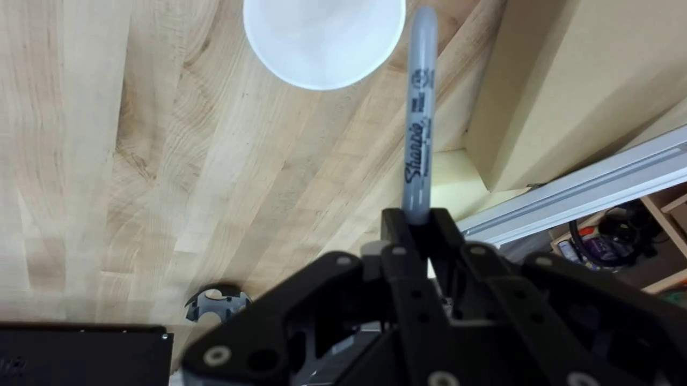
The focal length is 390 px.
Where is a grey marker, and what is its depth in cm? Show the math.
Position in the image: (423, 35)
Opposite edges: (407, 115), (433, 116)
Span in pixels = sqrt((433 - 407)^2 + (116 - 115)^2) = 26 px
Physical span ≈ 1.0 cm
Depth = focal length * physical span / span in pixels = 390 * 1.0 / 26 = 15.0 cm
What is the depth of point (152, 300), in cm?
69.3
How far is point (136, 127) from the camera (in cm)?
39.2
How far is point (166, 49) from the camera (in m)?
0.334
